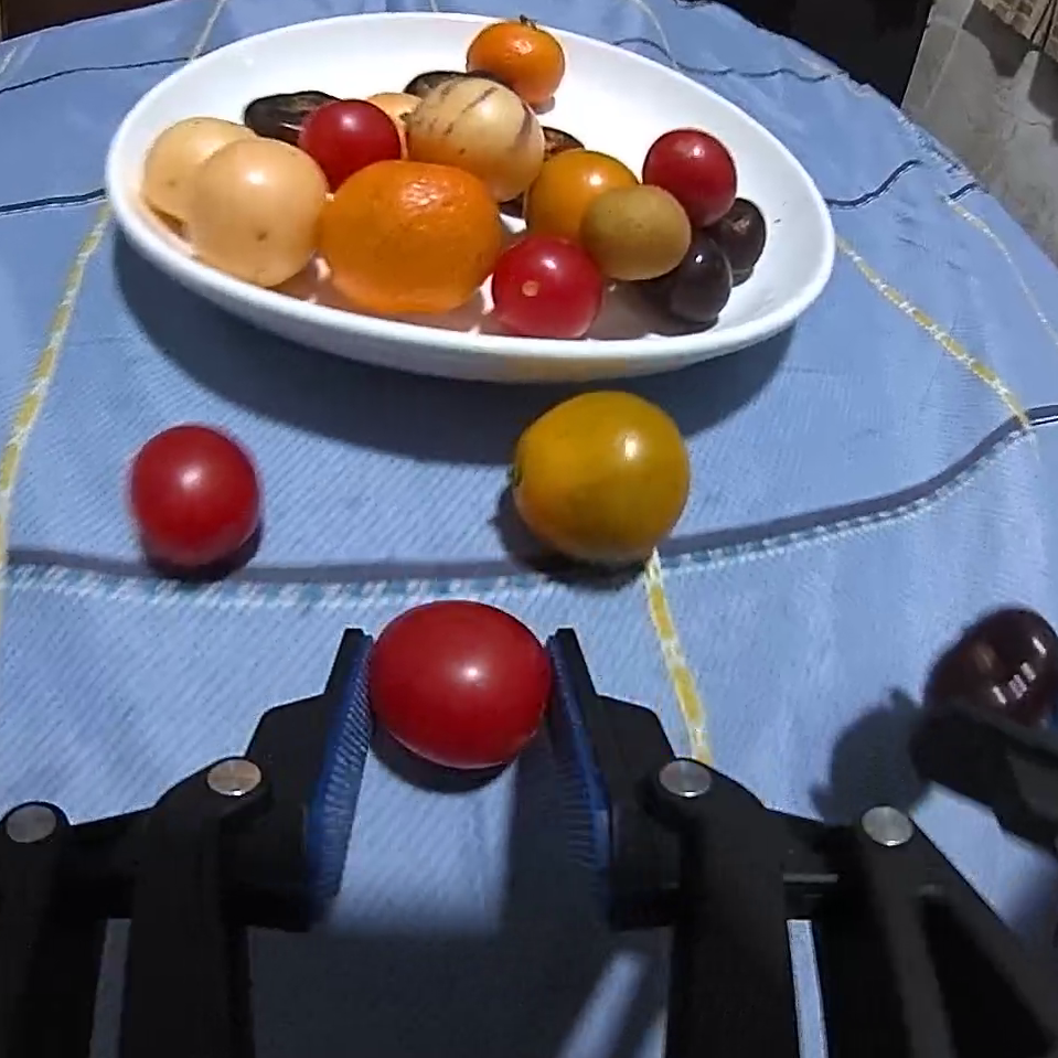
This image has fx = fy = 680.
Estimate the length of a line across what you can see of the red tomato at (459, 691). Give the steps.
Real span ≈ 2.9 cm
Edge pixels: (459, 601), (459, 768)
Apparent span = 768 − 601 = 167 px
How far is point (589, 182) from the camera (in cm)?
17.8
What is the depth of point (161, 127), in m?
0.20
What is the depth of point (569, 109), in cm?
28.1
